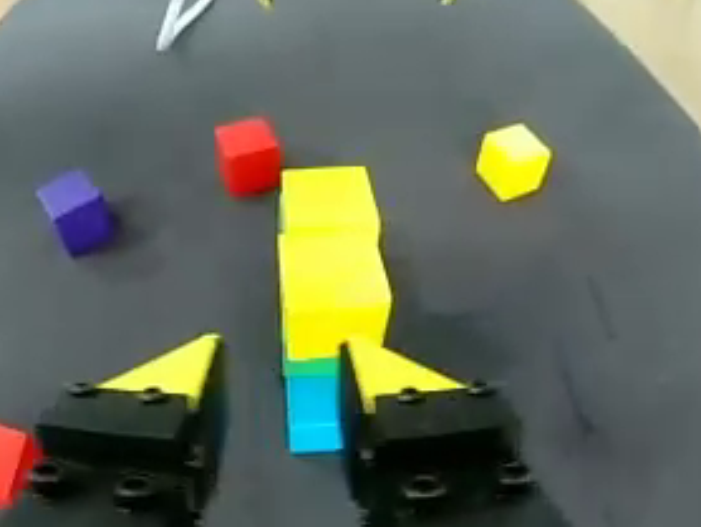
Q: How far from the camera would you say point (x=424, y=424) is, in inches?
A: 3.3 inches
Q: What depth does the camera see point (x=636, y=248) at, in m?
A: 0.290 metres
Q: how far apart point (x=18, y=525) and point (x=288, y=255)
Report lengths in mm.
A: 114 millimetres
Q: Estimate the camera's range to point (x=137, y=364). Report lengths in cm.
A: 22.7 centimetres
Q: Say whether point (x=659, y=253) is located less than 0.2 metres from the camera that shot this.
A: no
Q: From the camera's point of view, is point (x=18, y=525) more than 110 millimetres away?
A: no
